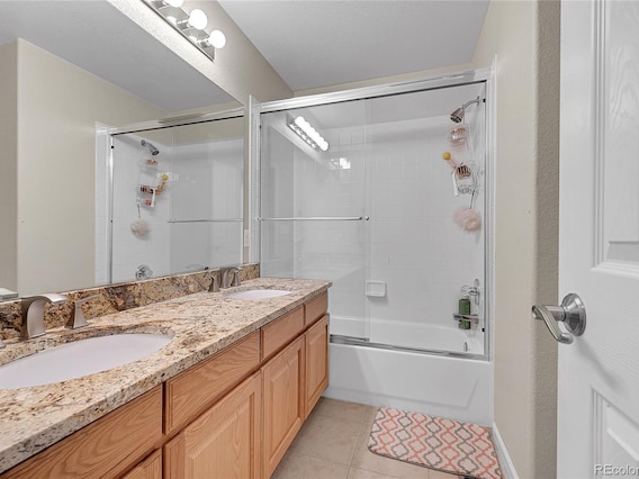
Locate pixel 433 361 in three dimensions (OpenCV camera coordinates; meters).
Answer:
(0.70, 0.75, 1.93)

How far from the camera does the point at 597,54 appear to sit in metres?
0.53

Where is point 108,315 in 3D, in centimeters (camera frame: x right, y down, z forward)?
(-80, 29, 113)

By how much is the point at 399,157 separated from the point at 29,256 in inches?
108

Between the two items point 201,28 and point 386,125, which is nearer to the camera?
point 201,28

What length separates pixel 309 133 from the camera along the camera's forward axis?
2.75m

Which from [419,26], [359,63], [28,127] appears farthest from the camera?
[359,63]

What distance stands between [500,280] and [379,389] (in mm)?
1022

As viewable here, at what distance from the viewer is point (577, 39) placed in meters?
0.59

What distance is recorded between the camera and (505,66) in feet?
5.29

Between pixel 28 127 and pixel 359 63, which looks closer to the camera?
pixel 28 127

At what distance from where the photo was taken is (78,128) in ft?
3.36

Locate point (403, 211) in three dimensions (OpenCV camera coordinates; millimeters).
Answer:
(785, -260, 2952)

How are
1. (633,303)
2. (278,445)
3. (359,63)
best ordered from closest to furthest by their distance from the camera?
(633,303) < (278,445) < (359,63)

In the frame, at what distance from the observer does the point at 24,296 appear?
896 millimetres

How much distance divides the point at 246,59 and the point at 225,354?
2.14 meters

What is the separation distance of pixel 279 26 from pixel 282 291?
181 centimetres

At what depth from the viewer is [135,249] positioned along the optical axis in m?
1.32

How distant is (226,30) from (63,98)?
1.41 metres

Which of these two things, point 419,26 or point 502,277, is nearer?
point 502,277

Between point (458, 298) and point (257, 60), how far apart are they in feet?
8.55

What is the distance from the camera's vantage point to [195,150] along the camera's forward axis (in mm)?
1698

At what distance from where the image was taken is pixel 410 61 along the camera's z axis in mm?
2577
